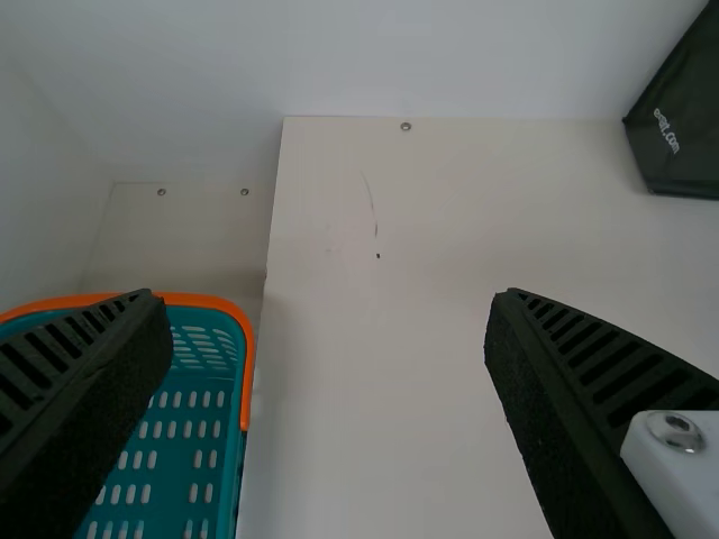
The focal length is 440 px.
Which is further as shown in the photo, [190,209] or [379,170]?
[190,209]

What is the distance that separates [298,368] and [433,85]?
0.393 metres

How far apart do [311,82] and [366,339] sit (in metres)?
0.339

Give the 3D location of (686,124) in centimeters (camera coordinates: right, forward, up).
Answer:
(37.3, 49.4, 15.8)

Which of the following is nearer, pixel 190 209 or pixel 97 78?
pixel 97 78

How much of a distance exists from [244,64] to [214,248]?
0.904 feet

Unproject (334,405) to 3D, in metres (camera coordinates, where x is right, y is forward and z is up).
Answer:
(-0.025, 0.428, -0.140)

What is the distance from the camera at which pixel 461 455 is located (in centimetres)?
40.8

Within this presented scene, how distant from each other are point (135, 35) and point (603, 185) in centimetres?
60.3

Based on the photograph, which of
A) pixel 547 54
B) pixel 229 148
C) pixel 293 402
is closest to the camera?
pixel 293 402

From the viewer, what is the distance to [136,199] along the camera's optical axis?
2.367 feet

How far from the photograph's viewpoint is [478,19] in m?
0.489

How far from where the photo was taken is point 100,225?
69.7 centimetres

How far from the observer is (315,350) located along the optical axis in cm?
45.4

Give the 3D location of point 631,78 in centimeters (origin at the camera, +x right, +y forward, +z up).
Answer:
(34.9, 55.6, 23.7)

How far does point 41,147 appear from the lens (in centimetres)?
57.5

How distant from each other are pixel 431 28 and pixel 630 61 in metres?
0.255

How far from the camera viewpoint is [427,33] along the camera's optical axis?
0.504 m

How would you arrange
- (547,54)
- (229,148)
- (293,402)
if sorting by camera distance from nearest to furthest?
(293,402) → (547,54) → (229,148)

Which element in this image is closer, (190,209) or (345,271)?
(345,271)

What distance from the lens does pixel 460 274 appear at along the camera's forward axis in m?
0.498

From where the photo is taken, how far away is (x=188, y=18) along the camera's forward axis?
489 mm

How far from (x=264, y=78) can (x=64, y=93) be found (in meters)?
0.276
